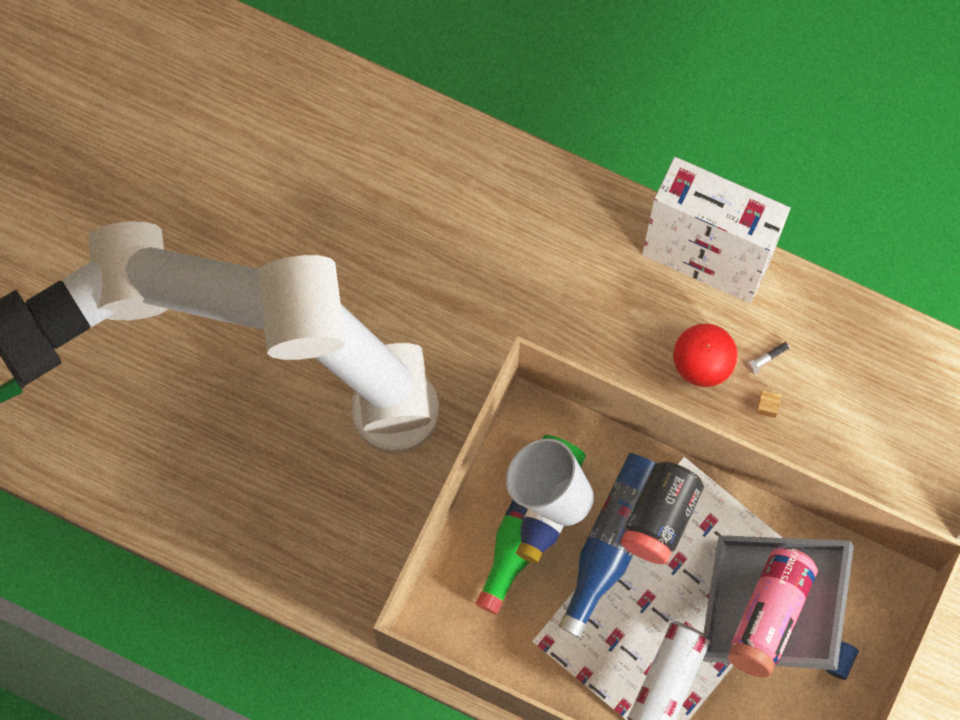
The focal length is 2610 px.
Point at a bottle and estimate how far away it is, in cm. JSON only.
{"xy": [606, 544], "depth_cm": 318.7}
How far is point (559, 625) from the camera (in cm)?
319.6
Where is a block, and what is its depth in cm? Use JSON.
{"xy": [768, 404], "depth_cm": 333.0}
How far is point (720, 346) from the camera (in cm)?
330.0
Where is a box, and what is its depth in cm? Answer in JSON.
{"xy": [713, 229], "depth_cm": 318.7}
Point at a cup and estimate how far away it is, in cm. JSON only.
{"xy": [550, 482], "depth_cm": 320.4}
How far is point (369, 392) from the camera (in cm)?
310.0
